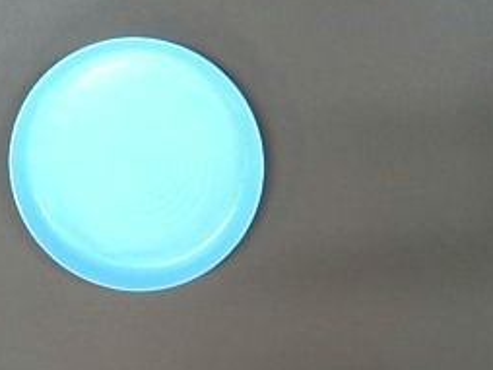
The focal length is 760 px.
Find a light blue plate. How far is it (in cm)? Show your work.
Pixel: (138, 161)
Opposite edges: (10, 163), (262, 163)
Size in the image = 262 - 10 = 252 px
True size: about 18.5 cm
Distance from the camera = focal length * true size / size in the image = 760 * 18.5 / 252 = 55.8 cm
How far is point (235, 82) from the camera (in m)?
0.548
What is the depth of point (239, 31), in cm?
53.9
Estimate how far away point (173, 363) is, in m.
0.607
